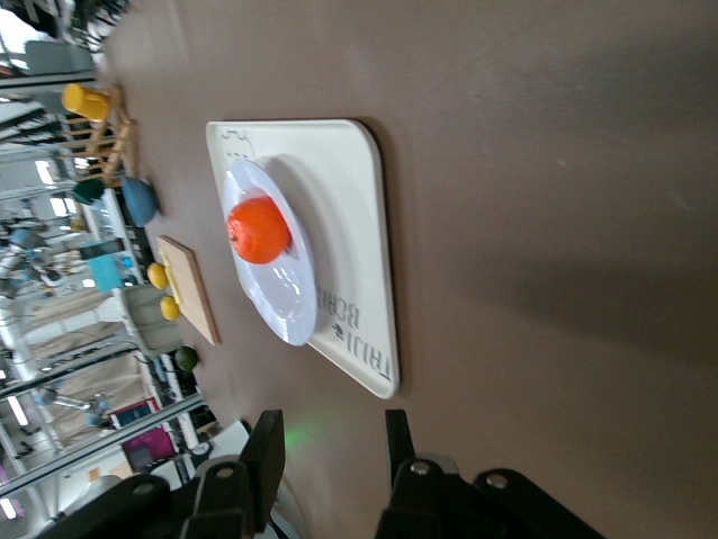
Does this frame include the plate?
yes
